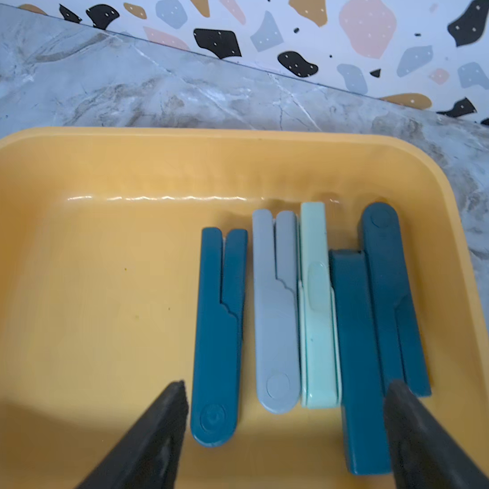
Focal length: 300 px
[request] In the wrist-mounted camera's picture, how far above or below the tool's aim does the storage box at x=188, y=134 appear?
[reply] up by 1.7 inches
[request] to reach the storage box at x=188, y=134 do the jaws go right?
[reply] no
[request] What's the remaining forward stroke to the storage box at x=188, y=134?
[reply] about 6.8 inches
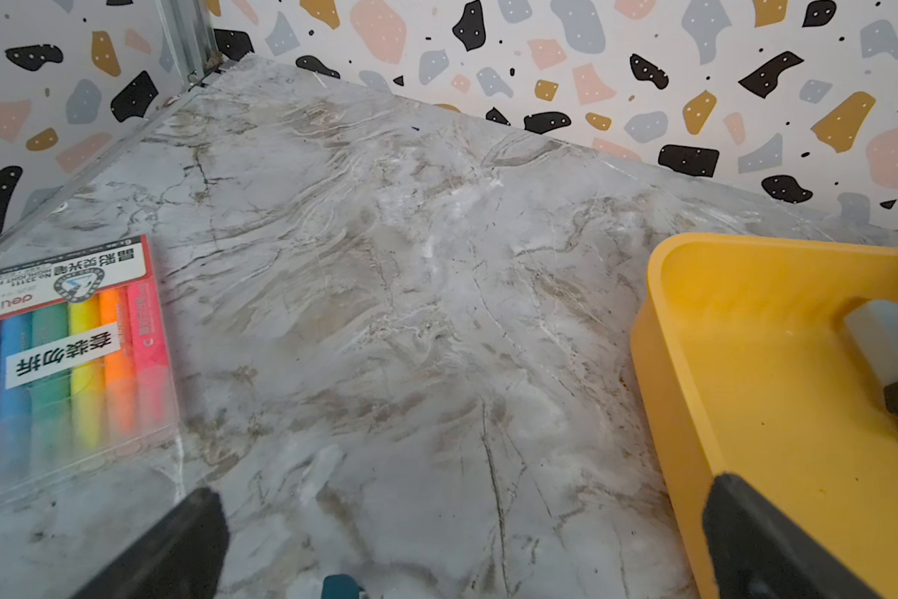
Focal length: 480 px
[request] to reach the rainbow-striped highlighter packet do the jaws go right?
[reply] no
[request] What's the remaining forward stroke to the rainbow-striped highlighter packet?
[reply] about 5.3 inches
